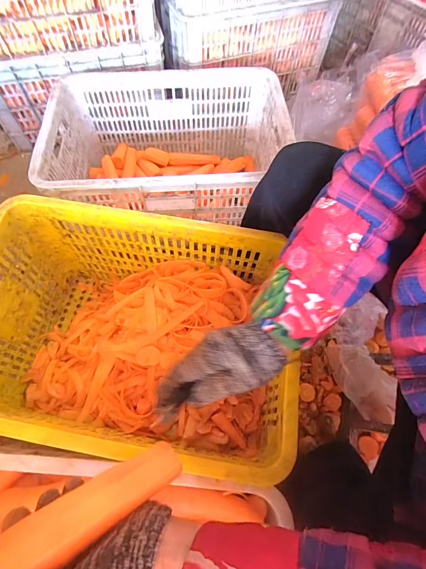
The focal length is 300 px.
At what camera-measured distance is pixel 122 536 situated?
224mm

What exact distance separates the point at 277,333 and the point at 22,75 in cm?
93.8

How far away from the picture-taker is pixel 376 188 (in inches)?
10.55

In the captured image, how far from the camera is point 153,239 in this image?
57.1cm

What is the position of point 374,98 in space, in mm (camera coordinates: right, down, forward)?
(392, -451, 737)

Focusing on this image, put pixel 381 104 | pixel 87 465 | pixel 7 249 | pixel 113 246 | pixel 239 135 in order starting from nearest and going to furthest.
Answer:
pixel 87 465 < pixel 7 249 < pixel 113 246 < pixel 381 104 < pixel 239 135

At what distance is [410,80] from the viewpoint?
705mm

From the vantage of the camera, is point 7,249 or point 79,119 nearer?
point 7,249

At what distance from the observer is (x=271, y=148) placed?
0.74m

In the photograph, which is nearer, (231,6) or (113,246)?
(113,246)

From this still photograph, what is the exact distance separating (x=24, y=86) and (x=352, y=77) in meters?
1.04

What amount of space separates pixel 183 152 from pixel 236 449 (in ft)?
2.60

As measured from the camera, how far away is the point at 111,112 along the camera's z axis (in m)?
0.78

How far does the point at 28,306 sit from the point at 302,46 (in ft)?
3.66

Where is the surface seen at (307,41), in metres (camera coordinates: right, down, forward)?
(0.301, -0.776, 0.959)

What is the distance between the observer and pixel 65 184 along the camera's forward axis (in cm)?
55.1

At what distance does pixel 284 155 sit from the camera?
0.42m

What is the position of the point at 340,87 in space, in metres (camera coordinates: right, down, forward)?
(0.388, -0.601, 0.921)

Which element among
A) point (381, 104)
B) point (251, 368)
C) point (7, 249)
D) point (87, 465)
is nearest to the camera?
point (251, 368)

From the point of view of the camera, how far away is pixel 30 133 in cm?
90.2

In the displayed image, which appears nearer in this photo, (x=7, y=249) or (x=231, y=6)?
(x=7, y=249)

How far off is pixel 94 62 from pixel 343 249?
2.810 ft

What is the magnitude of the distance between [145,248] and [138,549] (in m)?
0.47
